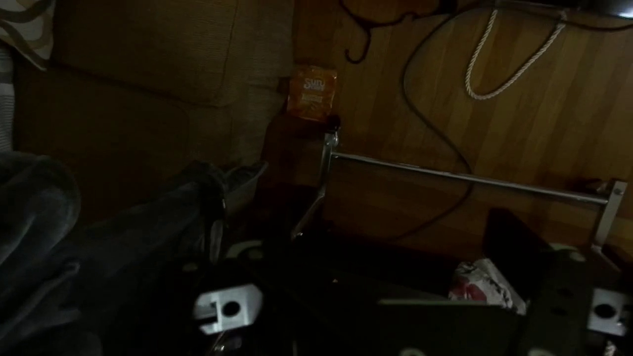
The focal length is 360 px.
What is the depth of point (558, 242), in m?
0.993
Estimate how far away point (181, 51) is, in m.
0.605
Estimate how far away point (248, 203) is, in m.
1.054
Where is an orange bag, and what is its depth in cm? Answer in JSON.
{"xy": [312, 94], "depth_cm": 101.3}
